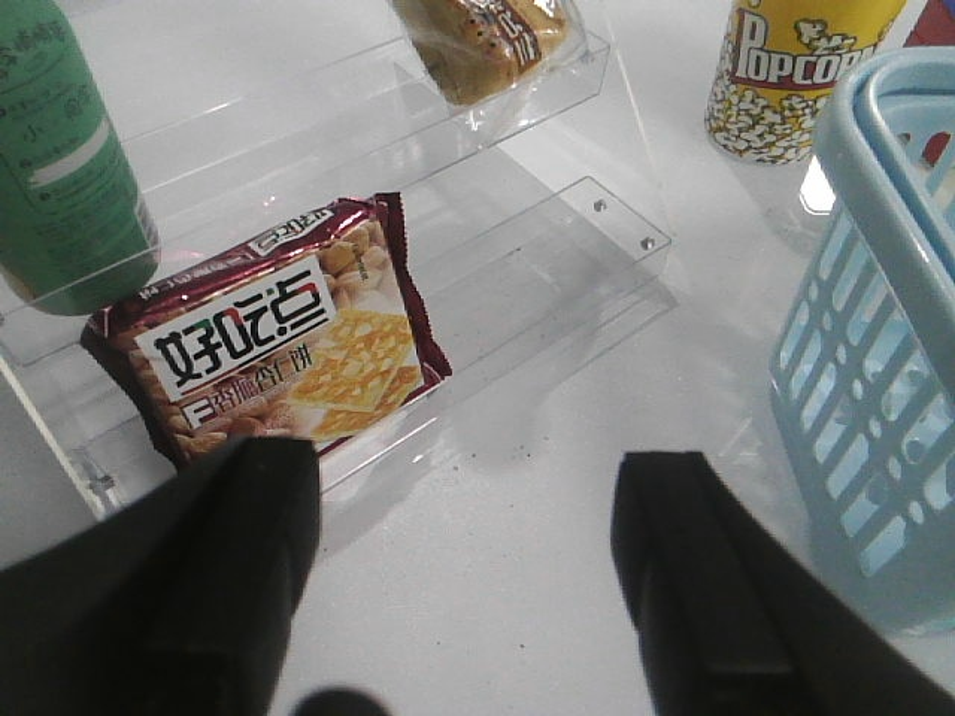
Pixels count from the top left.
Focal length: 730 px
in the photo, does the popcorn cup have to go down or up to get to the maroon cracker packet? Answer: down
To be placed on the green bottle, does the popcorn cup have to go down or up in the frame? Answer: down
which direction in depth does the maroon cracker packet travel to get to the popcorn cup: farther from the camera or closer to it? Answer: farther
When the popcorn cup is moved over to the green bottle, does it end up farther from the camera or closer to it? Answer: closer
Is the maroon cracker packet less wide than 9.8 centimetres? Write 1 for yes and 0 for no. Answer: 0
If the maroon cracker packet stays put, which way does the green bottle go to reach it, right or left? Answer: right
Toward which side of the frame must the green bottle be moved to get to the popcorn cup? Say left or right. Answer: right
